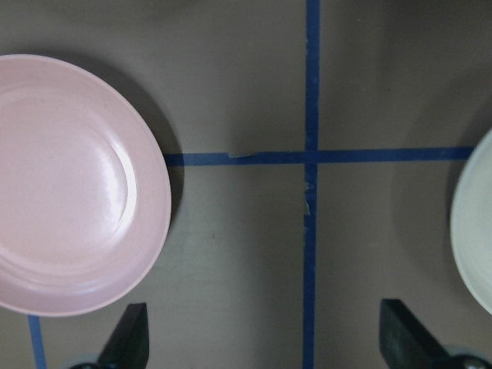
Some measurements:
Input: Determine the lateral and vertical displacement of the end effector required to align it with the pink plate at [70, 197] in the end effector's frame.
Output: Left 5.6 inches; up 0.9 inches.
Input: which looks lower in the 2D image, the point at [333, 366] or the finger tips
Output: The point at [333, 366].
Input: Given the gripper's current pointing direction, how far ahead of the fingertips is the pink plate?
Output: 5.7 inches.
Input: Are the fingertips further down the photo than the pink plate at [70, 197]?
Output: Yes.
